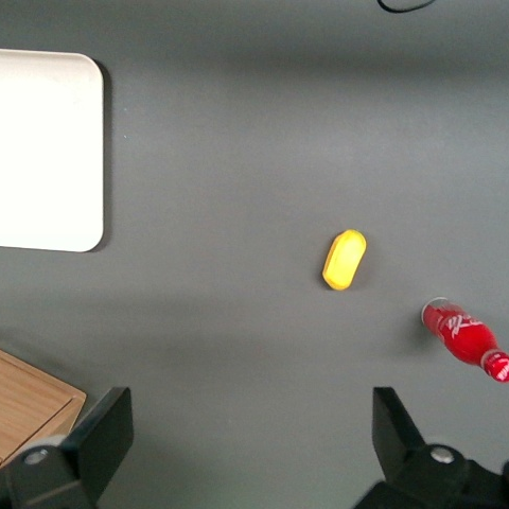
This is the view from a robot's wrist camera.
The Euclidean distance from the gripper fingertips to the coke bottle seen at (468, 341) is 376 mm.
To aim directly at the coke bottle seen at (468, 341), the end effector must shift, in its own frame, down.
